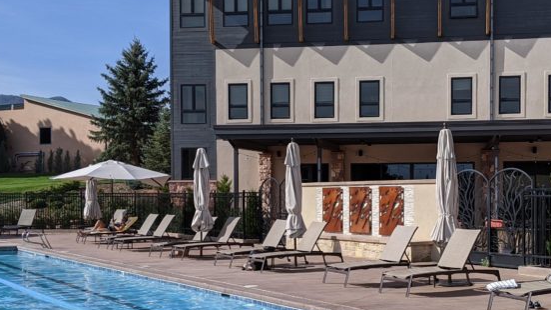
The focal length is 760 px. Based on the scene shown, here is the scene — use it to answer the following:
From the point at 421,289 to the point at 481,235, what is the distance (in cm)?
431

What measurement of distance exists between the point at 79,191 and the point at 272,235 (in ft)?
66.4

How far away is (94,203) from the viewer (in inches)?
1043

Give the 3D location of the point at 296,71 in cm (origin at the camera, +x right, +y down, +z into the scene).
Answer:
(85, -323, 2985)

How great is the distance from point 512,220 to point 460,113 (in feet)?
42.6

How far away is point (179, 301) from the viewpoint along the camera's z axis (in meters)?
13.0

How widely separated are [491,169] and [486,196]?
39.1 ft

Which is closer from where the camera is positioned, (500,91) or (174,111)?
(500,91)

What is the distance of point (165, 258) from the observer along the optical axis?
63.8ft

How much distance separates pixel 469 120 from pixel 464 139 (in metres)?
0.87

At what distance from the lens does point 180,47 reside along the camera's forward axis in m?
32.6

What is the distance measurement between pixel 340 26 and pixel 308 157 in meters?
5.56

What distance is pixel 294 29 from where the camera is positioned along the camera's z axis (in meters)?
30.4

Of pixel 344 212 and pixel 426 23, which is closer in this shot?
pixel 344 212

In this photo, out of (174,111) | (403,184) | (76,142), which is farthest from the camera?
(76,142)

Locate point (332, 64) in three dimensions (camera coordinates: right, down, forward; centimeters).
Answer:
(222, -347, 2949)

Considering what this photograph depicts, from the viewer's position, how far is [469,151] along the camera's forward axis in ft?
95.5

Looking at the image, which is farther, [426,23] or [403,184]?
[426,23]

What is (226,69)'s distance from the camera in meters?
30.5

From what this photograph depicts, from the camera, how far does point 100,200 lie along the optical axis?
3260 centimetres

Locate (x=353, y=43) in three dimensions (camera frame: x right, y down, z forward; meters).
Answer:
(3.02, -4.27, 29.41)

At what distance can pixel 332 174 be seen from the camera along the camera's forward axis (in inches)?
1204

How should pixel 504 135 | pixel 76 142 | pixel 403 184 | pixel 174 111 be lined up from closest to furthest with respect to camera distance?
pixel 403 184
pixel 504 135
pixel 174 111
pixel 76 142
